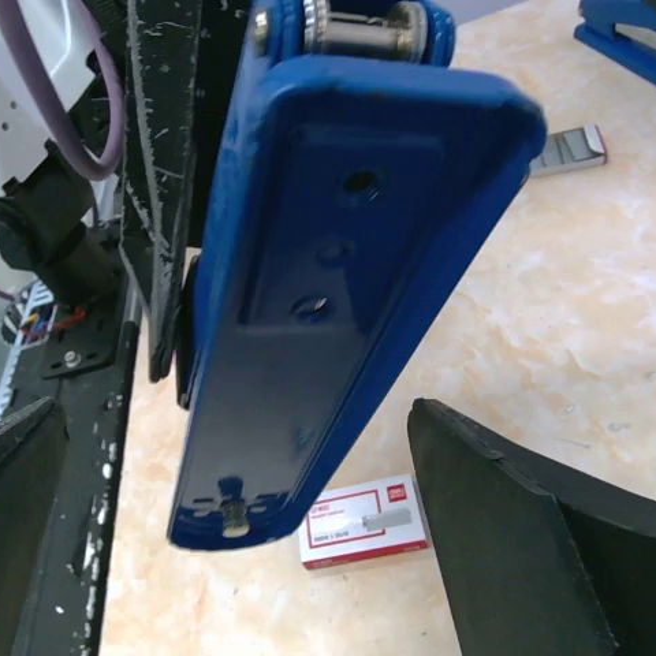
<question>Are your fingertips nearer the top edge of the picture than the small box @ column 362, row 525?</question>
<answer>Yes</answer>
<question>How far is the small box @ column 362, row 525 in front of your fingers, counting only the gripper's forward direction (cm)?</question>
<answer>Roughly 4.6 cm</answer>
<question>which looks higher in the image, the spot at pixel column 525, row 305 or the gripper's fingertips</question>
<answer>The spot at pixel column 525, row 305</answer>
